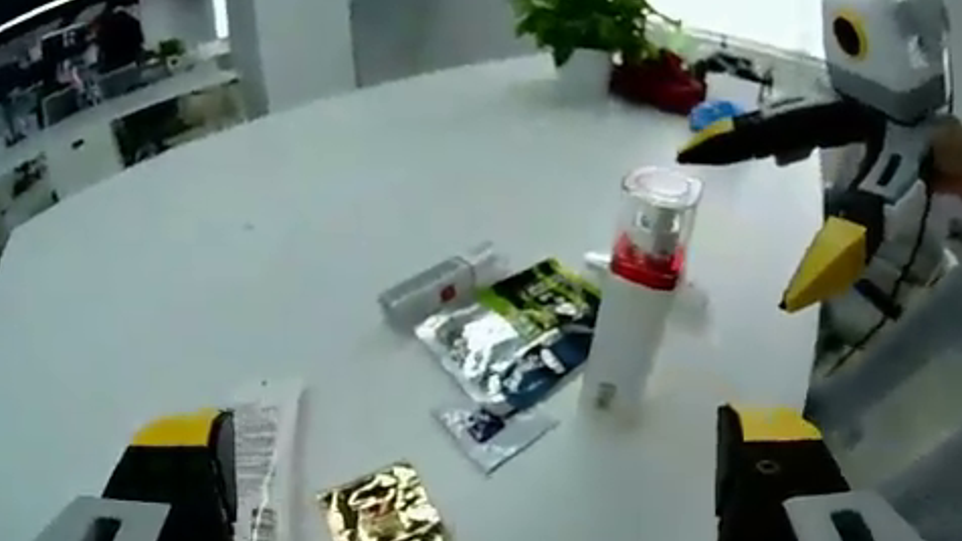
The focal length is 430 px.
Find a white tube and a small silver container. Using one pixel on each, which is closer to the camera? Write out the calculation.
White tube: at (267, 499), depth ≈ 18.3 cm
Small silver container: at (435, 283), depth ≈ 35.0 cm
Depths: 18.3 < 35.0
Closer to the camera: white tube
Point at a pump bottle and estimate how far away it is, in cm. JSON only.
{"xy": [633, 289], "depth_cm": 19.8}
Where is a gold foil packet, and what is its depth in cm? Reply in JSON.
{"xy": [378, 513], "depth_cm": 20.3}
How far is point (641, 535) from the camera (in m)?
0.181
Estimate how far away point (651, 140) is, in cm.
71.8
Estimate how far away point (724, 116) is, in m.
0.710
